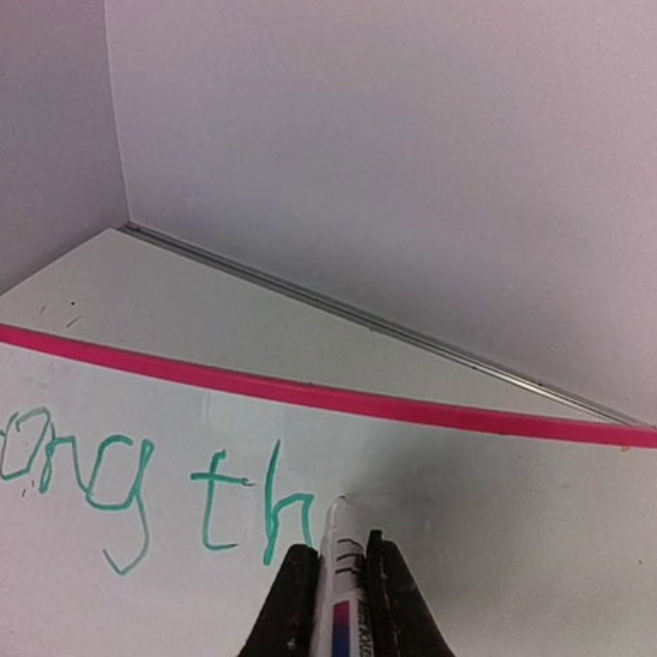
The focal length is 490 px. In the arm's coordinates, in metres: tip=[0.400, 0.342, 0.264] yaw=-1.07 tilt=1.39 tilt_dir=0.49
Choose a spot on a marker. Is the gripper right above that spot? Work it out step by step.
Marker: pixel (341, 632)
Spot straight below the gripper: (350, 563)
Gap right in the image ~ -0.003 m
Gap up in the image ~ -0.022 m
Image right, in the arm's axes = (cos(yaw), sin(yaw)) = (cos(-1.07), sin(-1.07)) = (0.480, -0.877)
Image up, in the arm's axes = (-sin(yaw), cos(yaw)) = (0.877, 0.480)
Move = gap right * image right + gap up * image up = -0.003 * (0.480, -0.877) + (-0.022) * (0.877, 0.480) = (-0.021, -0.008) m
Target = tip + move = (0.400, 0.342) + (-0.021, -0.008) = (0.379, 0.334) m
Distance to move = sqrt((-0.021)**2 + (-0.008)**2) = 0.022 m
Lined up (within 0.02 m)? 0.022 >= 0.02, so no
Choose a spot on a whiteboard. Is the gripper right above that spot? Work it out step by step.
Whiteboard: pixel (551, 536)
Spot straight below the gripper: (350, 563)
Gap right in the image ~ 0.069 m
Gap up in the image ~ 0.024 m
Image right, in the arm's axes = (cos(yaw), sin(yaw)) = (cos(-1.07), sin(-1.07)) = (0.480, -0.877)
Image up, in the arm's axes = (-sin(yaw), cos(yaw)) = (0.877, 0.480)
Move = gap right * image right + gap up * image up = 0.069 * (0.480, -0.877) + 0.024 * (0.877, 0.480) = (0.054, -0.049) m
Target = tip + move = (0.400, 0.342) + (0.054, -0.049) = (0.454, 0.293) m
Distance to move = sqrt(0.054**2 + (-0.049)**2) = 0.073 m
Lined up (within 0.02 m)? 0.073 >= 0.02, so no
